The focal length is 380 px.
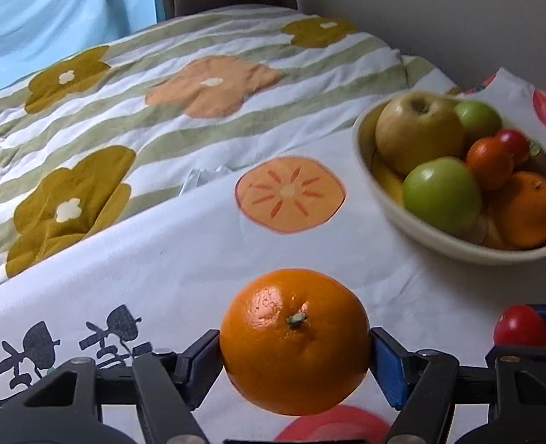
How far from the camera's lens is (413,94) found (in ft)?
0.885

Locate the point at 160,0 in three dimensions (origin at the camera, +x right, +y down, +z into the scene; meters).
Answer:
(-0.444, -0.861, 1.223)

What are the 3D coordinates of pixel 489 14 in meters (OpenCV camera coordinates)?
(0.535, -0.544, 0.729)

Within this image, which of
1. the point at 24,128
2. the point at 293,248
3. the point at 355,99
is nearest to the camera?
the point at 293,248

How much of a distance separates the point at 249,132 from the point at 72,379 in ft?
2.012

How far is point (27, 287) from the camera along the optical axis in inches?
9.63

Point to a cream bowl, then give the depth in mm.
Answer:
(428, 235), 222 mm

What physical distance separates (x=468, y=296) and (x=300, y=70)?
724mm

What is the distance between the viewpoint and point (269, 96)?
751 mm

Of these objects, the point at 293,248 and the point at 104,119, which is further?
the point at 104,119

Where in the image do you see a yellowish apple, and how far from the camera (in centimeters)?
(418, 134), 25.8 centimeters

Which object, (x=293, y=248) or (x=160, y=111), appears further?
(x=160, y=111)

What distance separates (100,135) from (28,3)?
0.887 m

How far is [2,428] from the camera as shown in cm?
5.4

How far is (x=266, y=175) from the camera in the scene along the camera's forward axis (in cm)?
30.9

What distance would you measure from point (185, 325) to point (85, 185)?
0.480m

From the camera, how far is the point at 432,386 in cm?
7.9

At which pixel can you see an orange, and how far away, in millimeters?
(295, 339), 120 millimeters

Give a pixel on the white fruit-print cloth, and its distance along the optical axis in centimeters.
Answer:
[182, 265], 25.3 centimeters

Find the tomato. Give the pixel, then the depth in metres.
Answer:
(521,328), 0.151 metres

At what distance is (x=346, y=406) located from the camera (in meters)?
0.184

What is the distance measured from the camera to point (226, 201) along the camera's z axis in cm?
29.2
